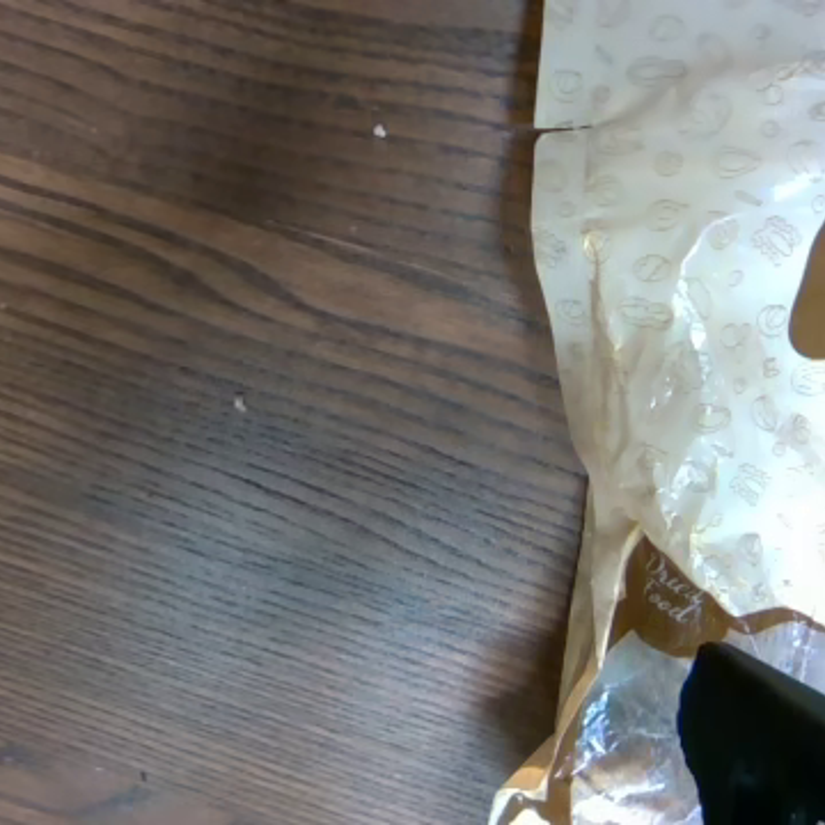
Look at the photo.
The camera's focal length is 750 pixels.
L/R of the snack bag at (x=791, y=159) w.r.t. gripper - Right
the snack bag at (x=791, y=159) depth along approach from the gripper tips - 45 mm
